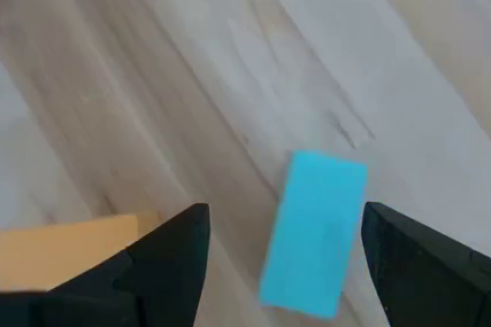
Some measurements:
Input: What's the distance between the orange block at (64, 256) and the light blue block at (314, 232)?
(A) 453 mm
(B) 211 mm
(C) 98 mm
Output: (C)
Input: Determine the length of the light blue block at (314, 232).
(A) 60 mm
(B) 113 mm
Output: (A)
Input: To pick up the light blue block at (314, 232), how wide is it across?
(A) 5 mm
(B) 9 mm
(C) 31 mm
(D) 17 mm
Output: (C)
